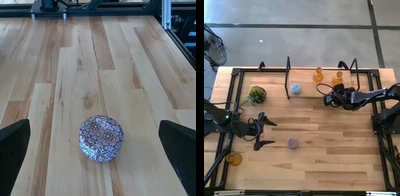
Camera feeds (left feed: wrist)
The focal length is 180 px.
How far is the lilac round holder near (101, 136) displaced sideways from the gripper fingers? In centimetres, please. Answer in JSON. Count right as positive.
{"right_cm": 2.0}
What's the z-distance of the lilac round holder near (101, 136) from the camera? In centimetres, please. Answer in JSON.
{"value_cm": 24.2}
